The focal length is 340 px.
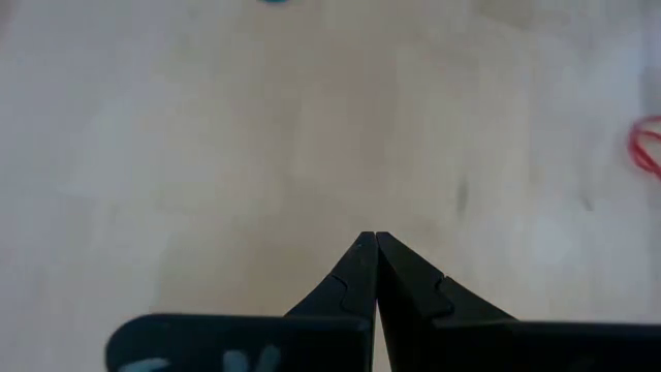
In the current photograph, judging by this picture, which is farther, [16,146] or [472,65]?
[472,65]

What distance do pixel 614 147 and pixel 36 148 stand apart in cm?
33.0

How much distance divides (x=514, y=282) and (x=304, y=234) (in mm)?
122

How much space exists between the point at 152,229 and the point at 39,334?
0.182 ft

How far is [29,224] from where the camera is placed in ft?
0.450

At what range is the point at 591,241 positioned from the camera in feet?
0.672

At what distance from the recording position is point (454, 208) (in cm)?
18.6

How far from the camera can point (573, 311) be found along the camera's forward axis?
0.192 m

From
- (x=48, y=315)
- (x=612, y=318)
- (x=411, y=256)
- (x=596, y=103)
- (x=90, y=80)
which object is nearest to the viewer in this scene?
(x=411, y=256)

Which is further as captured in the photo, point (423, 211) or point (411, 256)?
point (423, 211)

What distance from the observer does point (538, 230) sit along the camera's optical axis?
0.197 meters

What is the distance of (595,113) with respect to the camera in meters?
0.227

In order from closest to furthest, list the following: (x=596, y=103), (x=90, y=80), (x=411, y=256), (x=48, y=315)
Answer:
(x=411, y=256)
(x=48, y=315)
(x=90, y=80)
(x=596, y=103)

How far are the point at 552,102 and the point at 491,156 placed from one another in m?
0.066

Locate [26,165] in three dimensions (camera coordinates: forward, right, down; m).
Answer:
(0.141, -0.131, -0.010)

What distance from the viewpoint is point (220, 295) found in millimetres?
149

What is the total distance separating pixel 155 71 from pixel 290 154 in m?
0.077

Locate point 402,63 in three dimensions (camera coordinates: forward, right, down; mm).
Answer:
(197, 41, -75)

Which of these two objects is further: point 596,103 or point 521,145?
point 596,103

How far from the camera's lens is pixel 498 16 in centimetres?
22.3

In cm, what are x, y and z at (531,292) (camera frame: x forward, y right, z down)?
(18.7, 11.2, 5.8)

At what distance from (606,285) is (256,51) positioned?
24.6 centimetres

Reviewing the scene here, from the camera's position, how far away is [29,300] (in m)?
0.132
